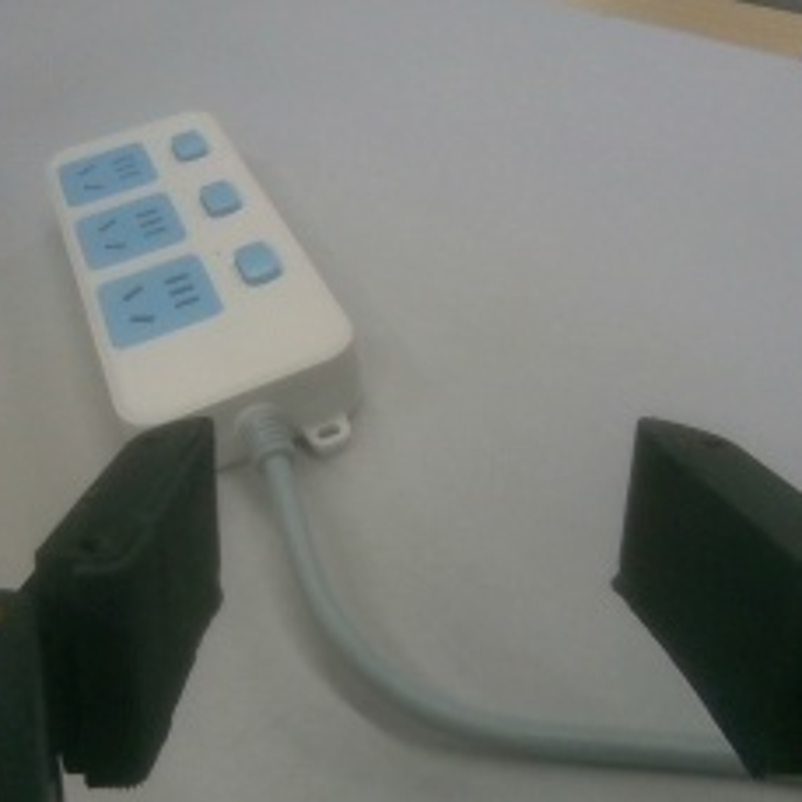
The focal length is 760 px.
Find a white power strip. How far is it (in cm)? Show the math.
Location: (218, 327)
Edges: (91, 331), (310, 266)
Size in the image = sqrt((310 - 91)^2 + (331 - 266)^2) = 228 px
Physical size ≈ 7.0 cm
Distance = focal length * physical size / size in the image = 760 * 7.0 / 228 = 23.3 cm
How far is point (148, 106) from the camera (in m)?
0.377
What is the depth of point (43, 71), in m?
0.415
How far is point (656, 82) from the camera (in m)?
0.348
